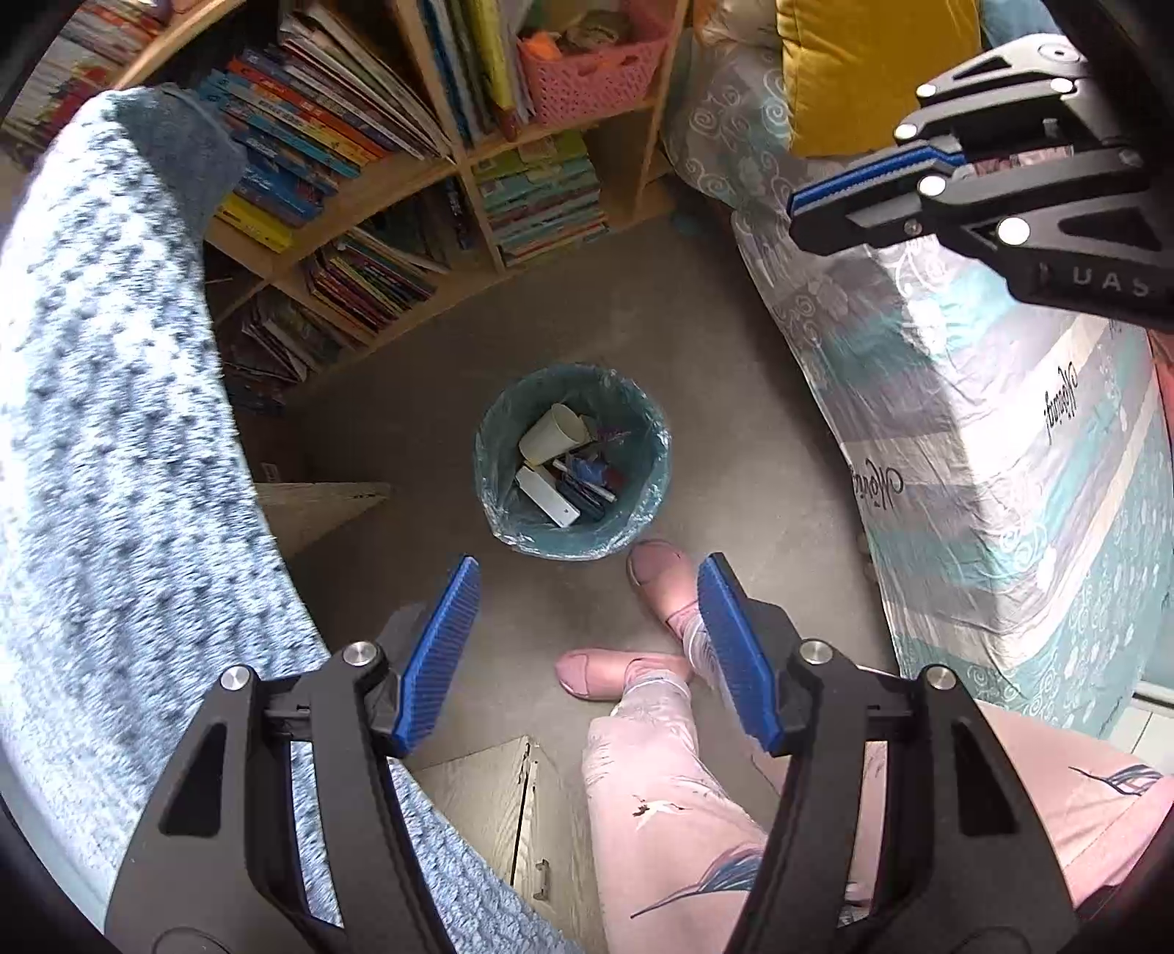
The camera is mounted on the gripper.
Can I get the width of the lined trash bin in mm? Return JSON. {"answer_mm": 245}
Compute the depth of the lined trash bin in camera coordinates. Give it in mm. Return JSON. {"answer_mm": 603}
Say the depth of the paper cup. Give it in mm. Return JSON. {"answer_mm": 695}
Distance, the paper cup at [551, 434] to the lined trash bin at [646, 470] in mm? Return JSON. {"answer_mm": 172}
